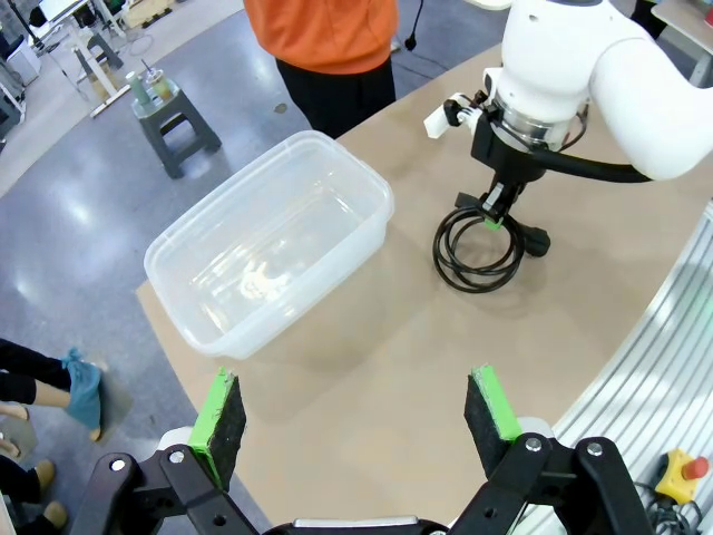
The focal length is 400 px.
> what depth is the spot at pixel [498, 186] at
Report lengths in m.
Around 0.454m.
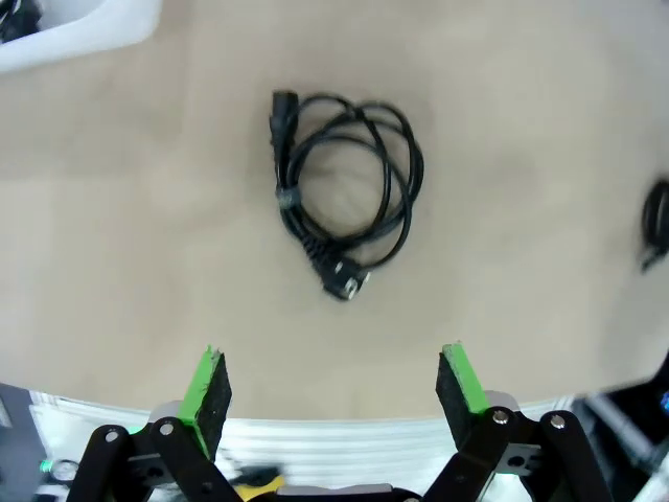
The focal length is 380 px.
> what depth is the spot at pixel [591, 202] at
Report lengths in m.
Around 0.363m.
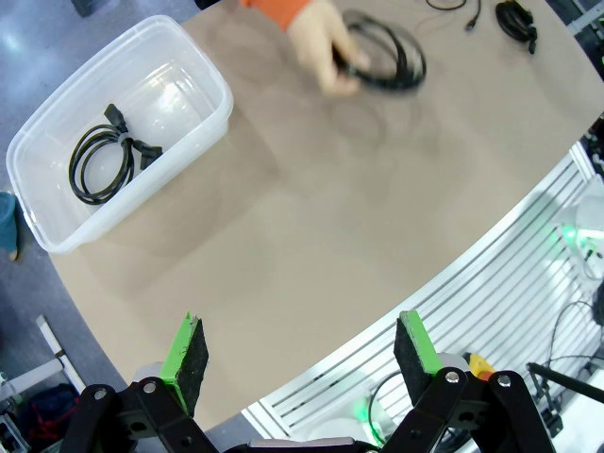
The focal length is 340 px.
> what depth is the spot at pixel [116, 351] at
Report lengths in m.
Around 0.476m.
